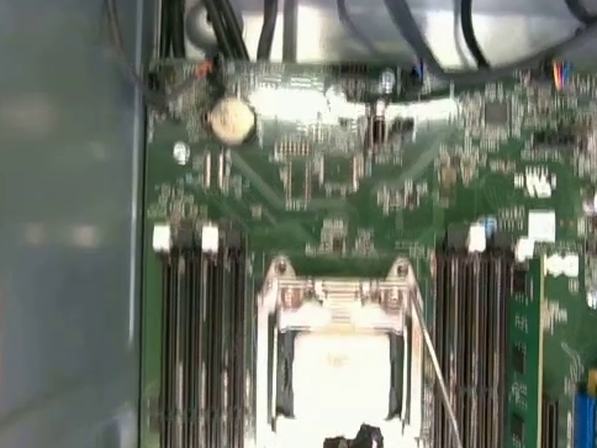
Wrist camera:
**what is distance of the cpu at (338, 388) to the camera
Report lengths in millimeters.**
Approx. 214 mm

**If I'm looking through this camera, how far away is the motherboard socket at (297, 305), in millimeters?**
Approx. 218 mm

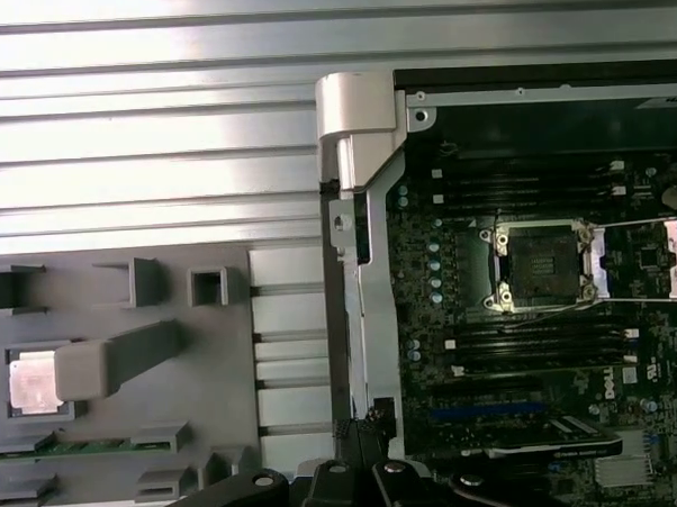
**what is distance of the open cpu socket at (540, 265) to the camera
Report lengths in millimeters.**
Approx. 368 mm

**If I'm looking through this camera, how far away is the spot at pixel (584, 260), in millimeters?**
Approx. 368 mm

